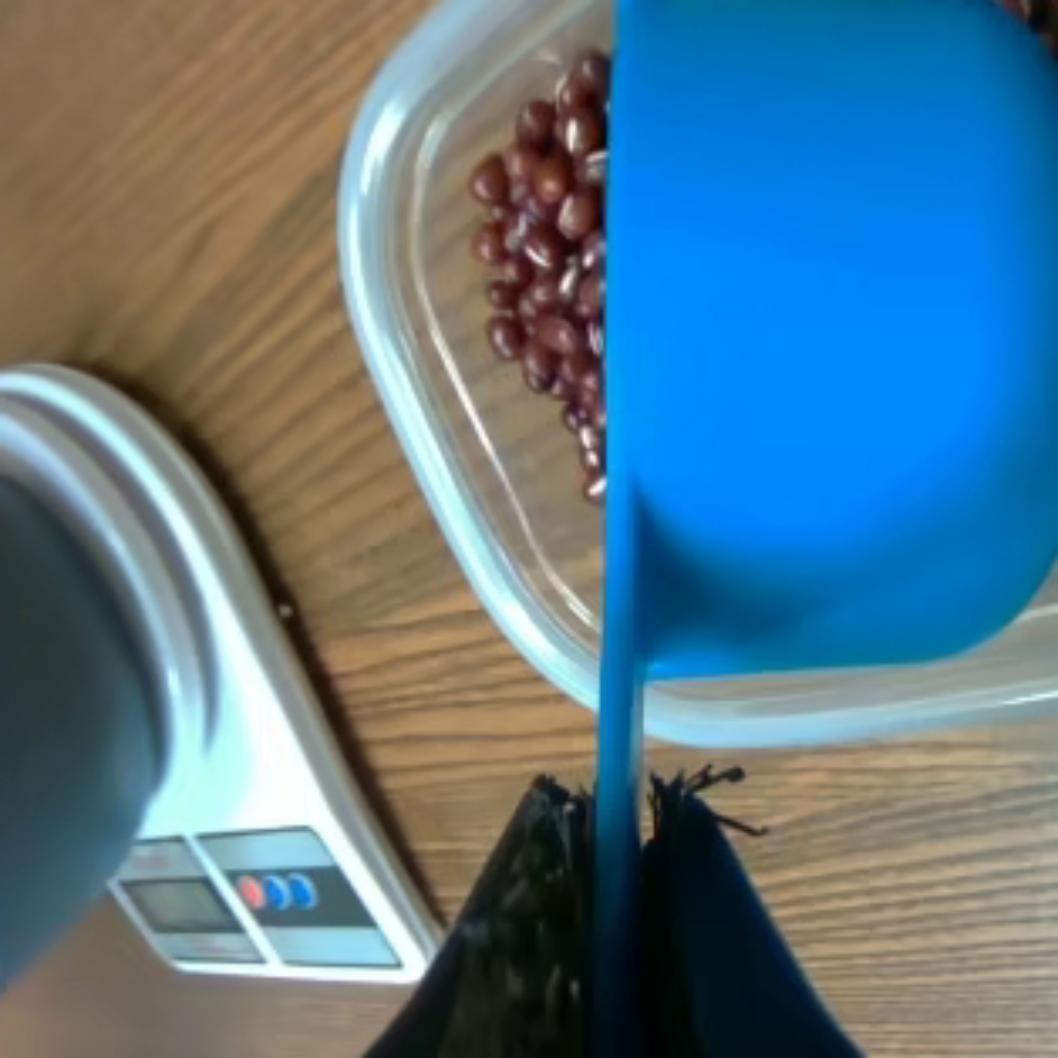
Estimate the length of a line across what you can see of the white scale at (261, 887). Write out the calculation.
Physical span ~ 21.8 cm
Edges: (3, 371), (309, 979)
Span in the image = sqrt((309 - 3)**2 + (979 - 371)**2) = 681 px
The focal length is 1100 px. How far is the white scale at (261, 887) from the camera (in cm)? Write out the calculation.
Distance = focal length * physical span / span in the image = 1100 * 21.8 / 681 = 35.2 cm
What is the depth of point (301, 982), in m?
0.394
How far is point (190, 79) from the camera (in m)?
0.281
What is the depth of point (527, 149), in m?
0.166
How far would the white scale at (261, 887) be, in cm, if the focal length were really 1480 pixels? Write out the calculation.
Distance = focal length * physical span / span in the image = 1480 * 21.8 / 681 = 47.4 cm
